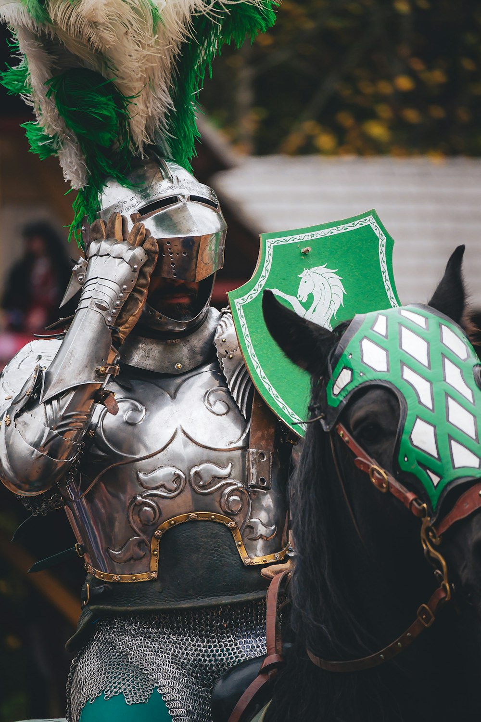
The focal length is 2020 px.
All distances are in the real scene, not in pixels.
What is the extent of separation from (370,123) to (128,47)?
83.9ft

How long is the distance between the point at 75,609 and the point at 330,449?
8.31 metres

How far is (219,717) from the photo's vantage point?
5.29 metres

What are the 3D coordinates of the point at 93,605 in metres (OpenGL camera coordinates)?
(-0.44, -0.73, -6.02)

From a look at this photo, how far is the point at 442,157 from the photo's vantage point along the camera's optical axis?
32.1 meters

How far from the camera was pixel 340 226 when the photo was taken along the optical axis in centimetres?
611

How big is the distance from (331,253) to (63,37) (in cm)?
103

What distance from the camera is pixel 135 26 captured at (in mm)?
6016

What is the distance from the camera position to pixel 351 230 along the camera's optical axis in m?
6.09

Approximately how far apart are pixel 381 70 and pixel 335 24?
1414 millimetres

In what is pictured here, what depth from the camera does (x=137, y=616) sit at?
19.3 ft

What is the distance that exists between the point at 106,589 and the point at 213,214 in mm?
1210

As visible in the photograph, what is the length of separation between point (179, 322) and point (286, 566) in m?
0.92

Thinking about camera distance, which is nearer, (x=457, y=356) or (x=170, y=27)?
(x=457, y=356)

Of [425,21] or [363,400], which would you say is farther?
[425,21]

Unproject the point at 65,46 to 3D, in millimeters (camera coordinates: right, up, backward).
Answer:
(-532, 953, -6121)

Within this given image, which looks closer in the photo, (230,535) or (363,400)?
(363,400)

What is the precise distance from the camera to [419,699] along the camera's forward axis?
4230 mm

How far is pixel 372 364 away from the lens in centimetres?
422

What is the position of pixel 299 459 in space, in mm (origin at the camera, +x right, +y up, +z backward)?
(136, -229, -4664)

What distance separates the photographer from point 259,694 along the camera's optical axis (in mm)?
5020

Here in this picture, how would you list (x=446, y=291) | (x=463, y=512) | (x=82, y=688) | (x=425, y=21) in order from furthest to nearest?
(x=425, y=21) > (x=82, y=688) > (x=446, y=291) > (x=463, y=512)

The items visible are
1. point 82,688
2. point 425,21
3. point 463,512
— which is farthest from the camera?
point 425,21
